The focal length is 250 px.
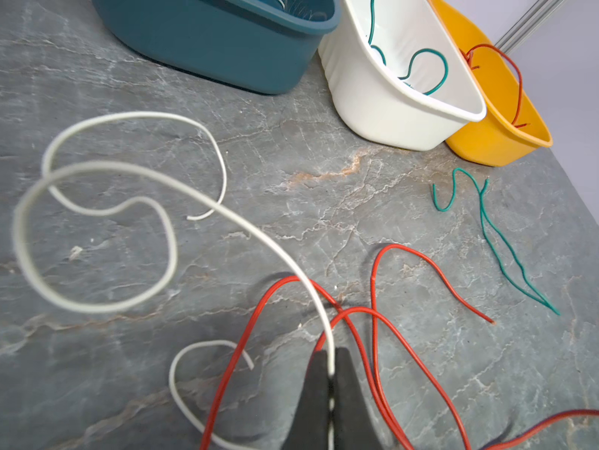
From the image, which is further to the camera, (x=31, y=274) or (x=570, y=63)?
(x=570, y=63)

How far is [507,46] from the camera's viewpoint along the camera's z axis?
25.11 inches

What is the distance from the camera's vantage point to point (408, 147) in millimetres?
256

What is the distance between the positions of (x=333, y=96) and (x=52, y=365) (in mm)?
242

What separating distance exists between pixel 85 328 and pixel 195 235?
0.057m

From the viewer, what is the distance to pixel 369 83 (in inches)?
7.56

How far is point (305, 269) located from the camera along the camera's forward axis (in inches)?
6.45

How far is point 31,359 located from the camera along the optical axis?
0.107 m

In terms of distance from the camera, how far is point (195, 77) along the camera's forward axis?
0.633ft

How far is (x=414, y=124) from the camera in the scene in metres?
0.217

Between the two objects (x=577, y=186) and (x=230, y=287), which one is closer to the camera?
(x=230, y=287)

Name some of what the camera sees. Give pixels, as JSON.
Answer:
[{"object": "looped white cable", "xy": [93, 165]}]

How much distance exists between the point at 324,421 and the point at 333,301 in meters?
0.098

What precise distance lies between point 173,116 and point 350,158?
0.138m

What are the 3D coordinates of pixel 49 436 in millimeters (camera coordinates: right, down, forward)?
(-88, 70, 101)

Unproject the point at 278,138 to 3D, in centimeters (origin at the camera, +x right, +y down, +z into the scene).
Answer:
(-1.5, -6.3, 20.0)

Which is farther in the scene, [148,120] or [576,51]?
[576,51]

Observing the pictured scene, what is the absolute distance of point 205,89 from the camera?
0.192m
